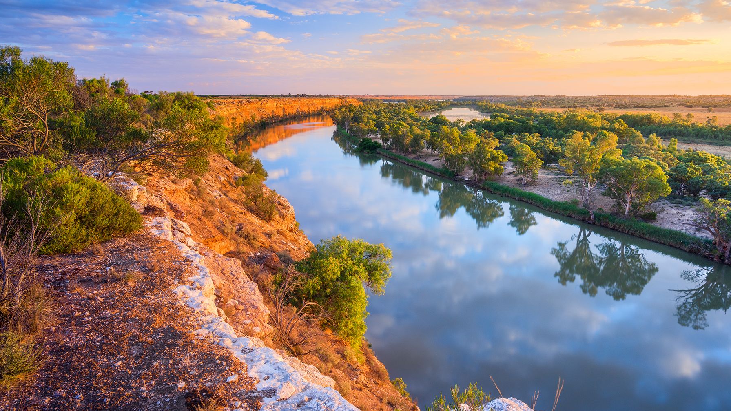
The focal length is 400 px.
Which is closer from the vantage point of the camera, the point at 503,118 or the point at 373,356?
the point at 373,356

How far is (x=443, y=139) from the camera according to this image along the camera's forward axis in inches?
1962

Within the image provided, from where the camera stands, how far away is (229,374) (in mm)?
6965

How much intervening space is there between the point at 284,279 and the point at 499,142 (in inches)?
1995

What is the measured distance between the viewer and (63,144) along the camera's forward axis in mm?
15132

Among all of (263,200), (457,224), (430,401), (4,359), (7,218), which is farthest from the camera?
(457,224)

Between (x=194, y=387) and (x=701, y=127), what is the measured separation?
8486cm

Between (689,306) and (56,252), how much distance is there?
2443cm

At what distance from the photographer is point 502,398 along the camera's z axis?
724 centimetres

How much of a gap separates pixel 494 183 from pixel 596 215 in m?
12.6

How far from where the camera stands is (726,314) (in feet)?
55.2

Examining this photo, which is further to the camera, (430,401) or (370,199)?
(370,199)

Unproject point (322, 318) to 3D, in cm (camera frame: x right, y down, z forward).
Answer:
(-130, 364, 1269)

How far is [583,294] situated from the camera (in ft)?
62.6

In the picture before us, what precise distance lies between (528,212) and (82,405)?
3275 cm

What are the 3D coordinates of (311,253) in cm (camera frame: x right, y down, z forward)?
(-182, 173, 1436)

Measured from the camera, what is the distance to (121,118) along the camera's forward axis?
15.6 m

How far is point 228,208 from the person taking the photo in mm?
21374

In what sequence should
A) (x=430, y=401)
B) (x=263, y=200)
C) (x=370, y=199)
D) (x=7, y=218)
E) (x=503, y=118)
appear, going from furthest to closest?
1. (x=503, y=118)
2. (x=370, y=199)
3. (x=263, y=200)
4. (x=430, y=401)
5. (x=7, y=218)

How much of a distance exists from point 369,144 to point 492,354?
163 ft

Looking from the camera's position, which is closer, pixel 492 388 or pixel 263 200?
pixel 492 388

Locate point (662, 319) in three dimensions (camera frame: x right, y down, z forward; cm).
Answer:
(1362, 522, 1656)

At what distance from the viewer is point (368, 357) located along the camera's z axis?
13.5 meters
